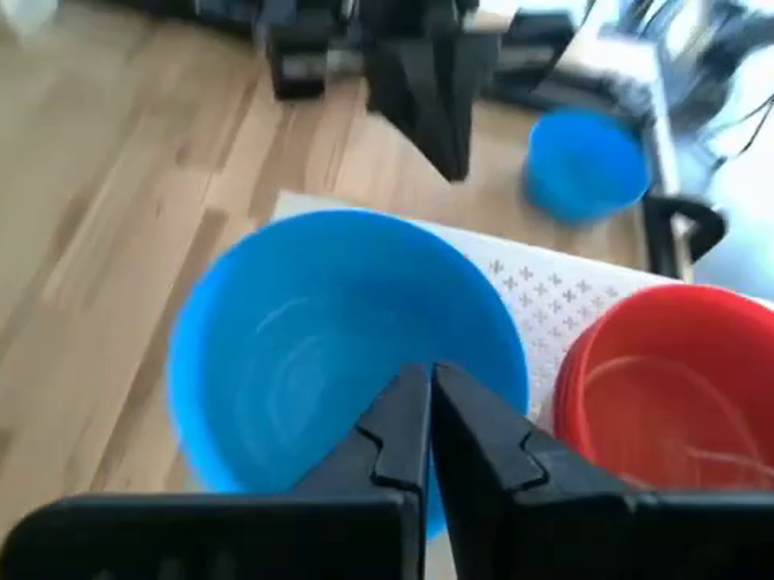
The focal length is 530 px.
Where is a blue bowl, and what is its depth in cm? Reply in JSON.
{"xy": [343, 298], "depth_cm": 21.5}
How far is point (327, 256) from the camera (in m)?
0.20
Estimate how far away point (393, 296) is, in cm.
21.3
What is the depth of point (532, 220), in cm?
49.1
